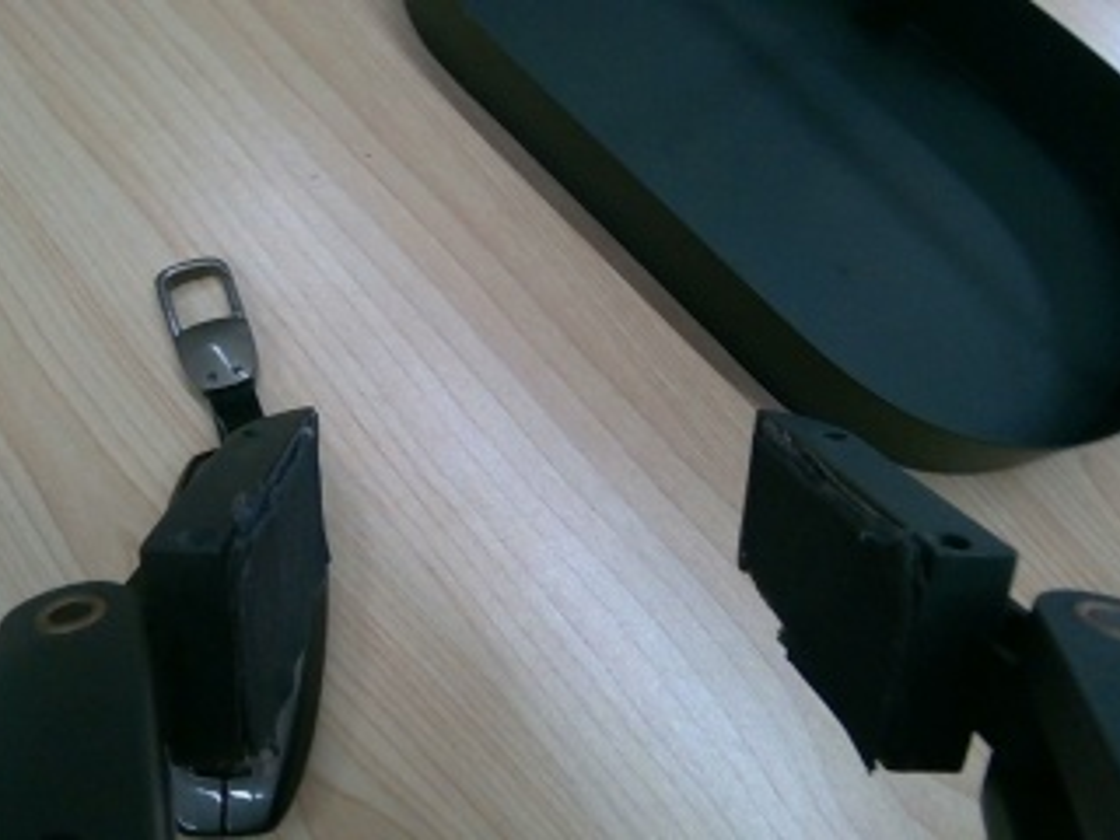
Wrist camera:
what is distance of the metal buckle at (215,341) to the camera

20.9 centimetres or so.

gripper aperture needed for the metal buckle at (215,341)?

2.1 centimetres or so.

